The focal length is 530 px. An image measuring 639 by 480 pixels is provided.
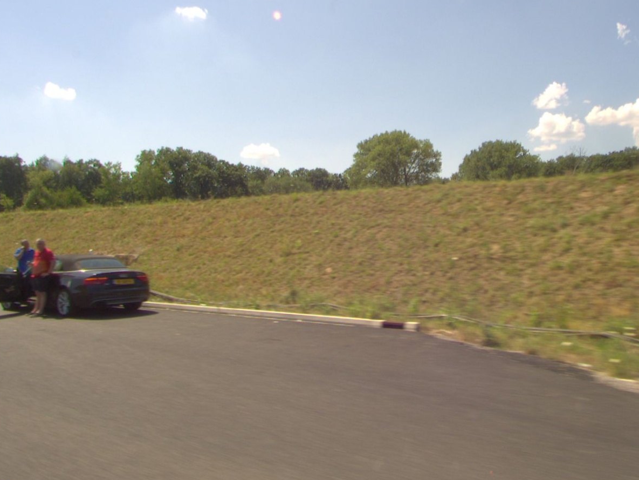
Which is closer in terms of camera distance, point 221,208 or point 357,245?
point 357,245

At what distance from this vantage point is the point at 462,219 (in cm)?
1363

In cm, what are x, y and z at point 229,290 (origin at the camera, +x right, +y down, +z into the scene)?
(-247, 137, 1518)

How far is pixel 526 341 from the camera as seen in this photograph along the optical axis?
8.36 meters

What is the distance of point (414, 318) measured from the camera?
10.7 metres

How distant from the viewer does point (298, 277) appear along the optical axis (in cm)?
1453

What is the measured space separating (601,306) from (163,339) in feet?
25.5

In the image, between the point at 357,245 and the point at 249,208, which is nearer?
the point at 357,245

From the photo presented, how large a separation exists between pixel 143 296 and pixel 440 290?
7083 mm

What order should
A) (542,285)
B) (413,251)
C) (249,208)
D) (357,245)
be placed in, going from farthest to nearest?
(249,208) > (357,245) > (413,251) > (542,285)

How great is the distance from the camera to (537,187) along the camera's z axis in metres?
13.4

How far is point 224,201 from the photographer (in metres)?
22.1

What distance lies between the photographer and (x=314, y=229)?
1652 centimetres

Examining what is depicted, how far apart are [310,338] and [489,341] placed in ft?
9.94

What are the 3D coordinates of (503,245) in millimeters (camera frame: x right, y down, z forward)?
(4216, 130, 11713)

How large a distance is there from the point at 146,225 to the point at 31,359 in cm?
1569

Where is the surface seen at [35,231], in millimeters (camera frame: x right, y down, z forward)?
(-14101, -385, 28408)

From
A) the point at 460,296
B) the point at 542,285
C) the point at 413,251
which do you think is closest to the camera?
the point at 542,285

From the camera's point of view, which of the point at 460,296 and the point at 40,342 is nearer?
the point at 40,342

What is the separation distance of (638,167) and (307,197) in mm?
10449

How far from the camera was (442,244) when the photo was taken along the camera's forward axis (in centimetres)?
1298

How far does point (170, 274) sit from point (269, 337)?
935 cm

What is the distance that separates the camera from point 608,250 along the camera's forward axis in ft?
33.2
